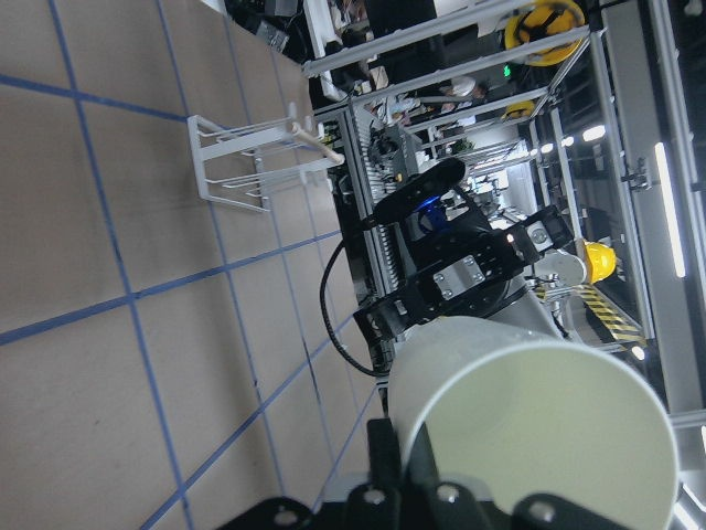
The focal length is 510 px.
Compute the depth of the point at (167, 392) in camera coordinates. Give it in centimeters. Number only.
72.2
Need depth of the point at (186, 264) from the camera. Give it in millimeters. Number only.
816
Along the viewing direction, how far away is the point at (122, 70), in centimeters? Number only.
74.2
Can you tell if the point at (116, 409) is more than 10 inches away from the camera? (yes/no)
yes
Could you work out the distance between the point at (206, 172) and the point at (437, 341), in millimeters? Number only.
817
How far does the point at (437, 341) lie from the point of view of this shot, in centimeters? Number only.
17.4
